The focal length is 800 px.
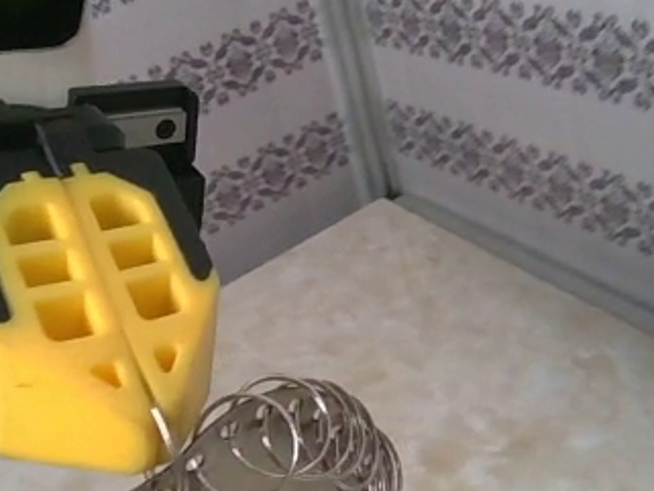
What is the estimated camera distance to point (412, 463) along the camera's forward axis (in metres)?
0.603

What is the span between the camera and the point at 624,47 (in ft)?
1.991

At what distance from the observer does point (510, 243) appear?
824 mm

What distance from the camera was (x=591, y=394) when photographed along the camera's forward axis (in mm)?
622

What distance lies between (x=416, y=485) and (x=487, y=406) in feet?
0.300

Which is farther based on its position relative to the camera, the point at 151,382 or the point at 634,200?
the point at 634,200

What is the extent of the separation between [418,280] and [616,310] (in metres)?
0.185

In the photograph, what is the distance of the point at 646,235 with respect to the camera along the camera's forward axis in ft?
2.214

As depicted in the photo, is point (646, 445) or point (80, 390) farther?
point (646, 445)

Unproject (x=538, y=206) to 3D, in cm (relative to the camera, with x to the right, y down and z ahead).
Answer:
(20.0, -3.6, 77.9)

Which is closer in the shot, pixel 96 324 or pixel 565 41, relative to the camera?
pixel 96 324

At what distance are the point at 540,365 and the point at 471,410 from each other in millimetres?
72

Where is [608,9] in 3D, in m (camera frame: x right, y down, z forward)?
(0.204, -0.172, 0.600)

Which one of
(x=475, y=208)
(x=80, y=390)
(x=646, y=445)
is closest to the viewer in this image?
(x=80, y=390)

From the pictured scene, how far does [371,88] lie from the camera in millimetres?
914

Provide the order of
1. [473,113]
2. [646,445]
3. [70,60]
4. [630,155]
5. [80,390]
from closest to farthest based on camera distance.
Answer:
[80,390] → [70,60] → [646,445] → [630,155] → [473,113]

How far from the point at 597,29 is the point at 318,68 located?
355 millimetres

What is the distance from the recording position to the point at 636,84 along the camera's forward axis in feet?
2.005

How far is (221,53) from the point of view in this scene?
83.1 centimetres

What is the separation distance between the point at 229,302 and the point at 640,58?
45.5 cm

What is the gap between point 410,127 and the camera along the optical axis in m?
0.900

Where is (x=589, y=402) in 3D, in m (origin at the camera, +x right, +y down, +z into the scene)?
(0.197, 0.119, 0.614)

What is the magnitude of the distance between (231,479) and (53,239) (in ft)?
0.208
